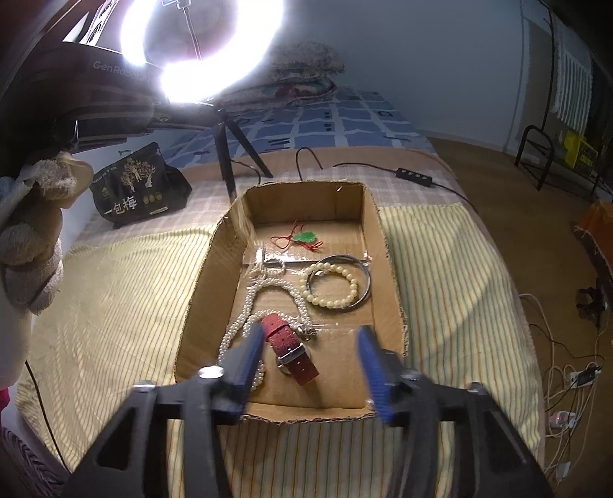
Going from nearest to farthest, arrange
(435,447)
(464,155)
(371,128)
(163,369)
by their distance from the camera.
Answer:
(435,447)
(163,369)
(371,128)
(464,155)

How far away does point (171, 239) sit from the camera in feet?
1.15

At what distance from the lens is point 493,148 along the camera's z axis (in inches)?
50.45

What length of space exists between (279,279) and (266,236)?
0.267 feet

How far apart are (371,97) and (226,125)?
3.496 feet

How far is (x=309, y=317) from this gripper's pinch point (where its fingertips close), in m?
0.10

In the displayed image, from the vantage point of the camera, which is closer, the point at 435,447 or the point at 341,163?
the point at 435,447

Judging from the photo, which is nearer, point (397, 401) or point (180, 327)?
point (397, 401)

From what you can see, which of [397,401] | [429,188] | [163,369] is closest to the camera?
[397,401]

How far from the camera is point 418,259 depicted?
10.56 inches

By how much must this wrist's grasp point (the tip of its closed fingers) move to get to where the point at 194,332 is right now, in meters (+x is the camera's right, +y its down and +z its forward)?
(-0.103, 0.022, 0.058)

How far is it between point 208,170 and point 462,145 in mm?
1716

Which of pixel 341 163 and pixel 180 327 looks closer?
pixel 180 327

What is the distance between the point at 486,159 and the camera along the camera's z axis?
3.826 ft

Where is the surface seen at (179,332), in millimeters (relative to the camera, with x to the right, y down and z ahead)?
(-153, 79, 242)

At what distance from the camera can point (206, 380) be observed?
0.07 m

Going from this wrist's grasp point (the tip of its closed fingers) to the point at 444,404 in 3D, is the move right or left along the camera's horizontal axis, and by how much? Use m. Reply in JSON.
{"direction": "right", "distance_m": 0.045}

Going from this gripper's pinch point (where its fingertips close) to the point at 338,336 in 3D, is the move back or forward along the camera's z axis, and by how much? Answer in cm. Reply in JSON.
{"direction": "forward", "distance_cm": 9.2}

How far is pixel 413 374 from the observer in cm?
7.3

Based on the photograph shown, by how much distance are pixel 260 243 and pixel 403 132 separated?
23.97 inches

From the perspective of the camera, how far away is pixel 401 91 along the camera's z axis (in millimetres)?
1146

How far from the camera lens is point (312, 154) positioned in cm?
48.7

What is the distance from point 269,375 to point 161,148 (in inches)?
40.96

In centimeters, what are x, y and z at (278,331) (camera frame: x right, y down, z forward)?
(-2.2, 4.8, 16.9)

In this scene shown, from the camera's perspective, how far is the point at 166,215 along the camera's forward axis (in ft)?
1.34

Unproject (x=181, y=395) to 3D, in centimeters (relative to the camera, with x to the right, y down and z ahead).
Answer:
(-4.3, 4.4, 6.3)

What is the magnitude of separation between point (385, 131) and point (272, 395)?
0.72 metres
